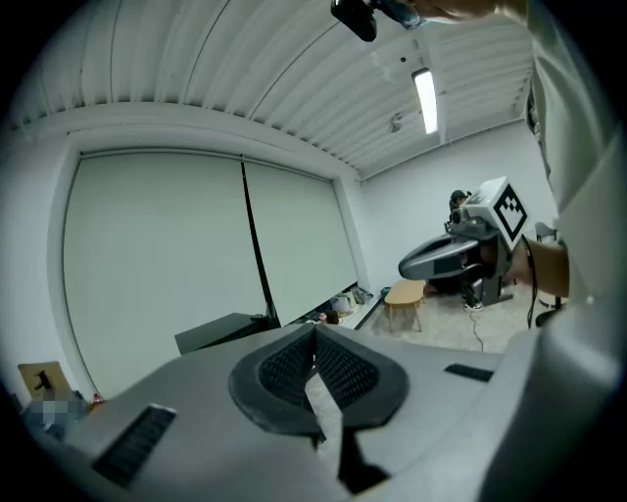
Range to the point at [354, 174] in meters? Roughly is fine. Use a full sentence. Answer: The estimated depth of the point at [354, 174] from the camera is 3.1 m.
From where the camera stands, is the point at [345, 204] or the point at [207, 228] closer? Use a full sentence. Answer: Between the point at [345, 204] and the point at [207, 228], the one more in the foreground is the point at [207, 228].
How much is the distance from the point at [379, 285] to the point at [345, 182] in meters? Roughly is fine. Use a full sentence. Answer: A straight line from the point at [379, 285] to the point at [345, 182] would be 2.2 m long.
